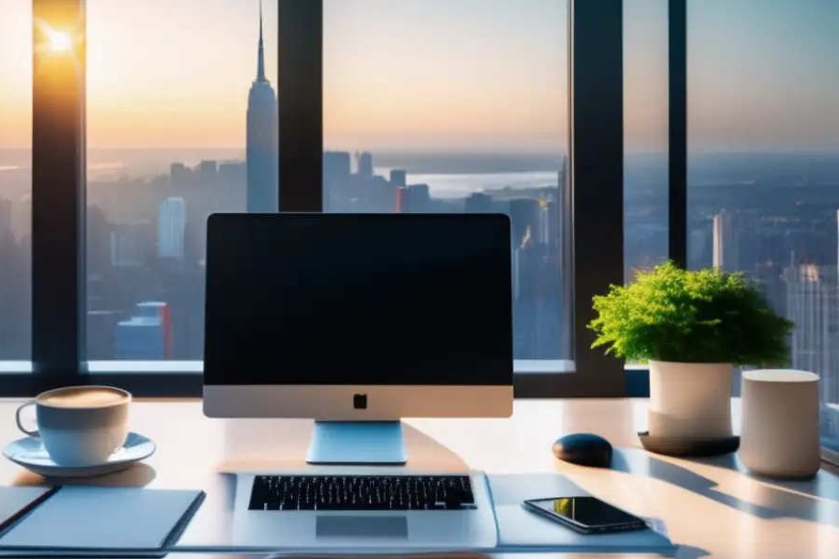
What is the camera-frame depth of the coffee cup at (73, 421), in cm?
144.2
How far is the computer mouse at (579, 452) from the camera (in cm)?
155.9
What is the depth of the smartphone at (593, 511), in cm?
123.8
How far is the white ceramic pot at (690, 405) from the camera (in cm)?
163.7
